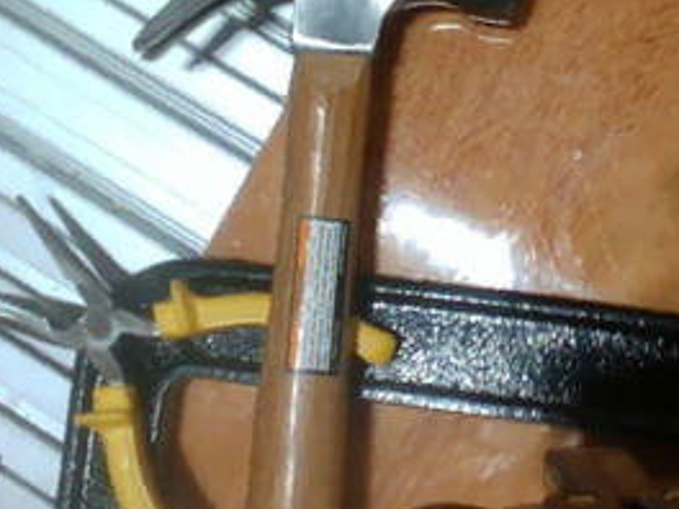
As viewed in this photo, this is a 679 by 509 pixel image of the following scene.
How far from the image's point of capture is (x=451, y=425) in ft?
1.438

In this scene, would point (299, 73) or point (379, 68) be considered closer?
point (299, 73)

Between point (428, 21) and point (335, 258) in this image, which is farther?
point (428, 21)

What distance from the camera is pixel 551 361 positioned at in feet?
1.375

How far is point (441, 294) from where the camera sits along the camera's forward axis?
42.8 centimetres

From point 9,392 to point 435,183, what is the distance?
7.49 inches

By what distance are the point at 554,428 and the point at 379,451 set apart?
67 mm

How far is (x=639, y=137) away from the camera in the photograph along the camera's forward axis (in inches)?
16.64

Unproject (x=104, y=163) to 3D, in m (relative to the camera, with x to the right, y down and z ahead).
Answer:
(-0.093, -0.036, 0.465)

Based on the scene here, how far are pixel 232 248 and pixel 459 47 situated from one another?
116mm

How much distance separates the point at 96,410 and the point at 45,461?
6.1 cm

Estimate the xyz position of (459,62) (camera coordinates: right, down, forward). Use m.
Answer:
(0.045, -0.072, 0.435)

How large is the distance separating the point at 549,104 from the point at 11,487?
0.852ft

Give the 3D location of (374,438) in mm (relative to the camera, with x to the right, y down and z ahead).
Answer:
(13, 70, 444)

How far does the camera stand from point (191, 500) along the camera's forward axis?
1.502 ft

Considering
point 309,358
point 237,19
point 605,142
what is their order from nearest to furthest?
point 309,358
point 605,142
point 237,19

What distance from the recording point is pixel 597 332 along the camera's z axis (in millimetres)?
416

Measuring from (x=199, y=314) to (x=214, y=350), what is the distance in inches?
0.77

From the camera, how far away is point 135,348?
0.434m

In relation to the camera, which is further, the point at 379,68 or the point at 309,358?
the point at 379,68

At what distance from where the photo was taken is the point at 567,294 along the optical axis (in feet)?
1.404

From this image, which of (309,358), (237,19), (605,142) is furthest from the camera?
(237,19)

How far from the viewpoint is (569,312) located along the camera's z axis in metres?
0.418
